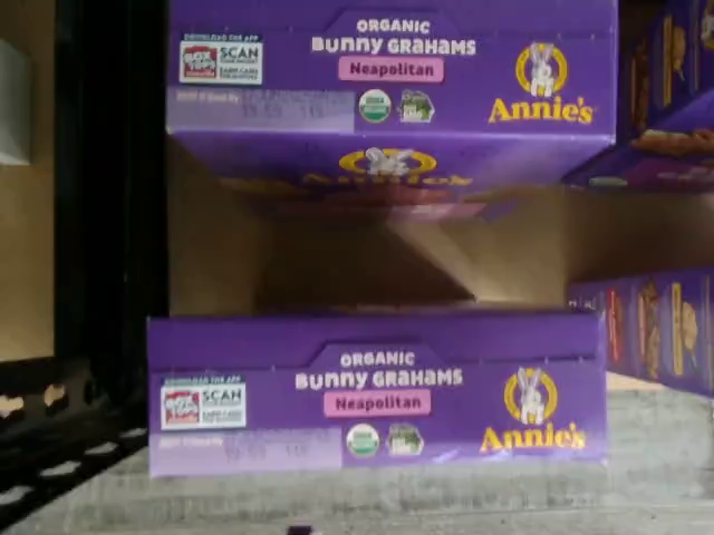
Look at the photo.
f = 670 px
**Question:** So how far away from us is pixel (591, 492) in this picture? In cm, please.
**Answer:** 46.3 cm

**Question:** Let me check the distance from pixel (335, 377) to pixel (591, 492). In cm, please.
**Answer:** 33.2 cm

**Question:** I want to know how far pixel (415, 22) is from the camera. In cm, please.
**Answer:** 20.2 cm

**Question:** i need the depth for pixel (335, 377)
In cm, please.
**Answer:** 19.8 cm

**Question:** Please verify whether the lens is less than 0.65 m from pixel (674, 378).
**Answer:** yes

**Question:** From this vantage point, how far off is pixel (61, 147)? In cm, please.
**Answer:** 34.2 cm

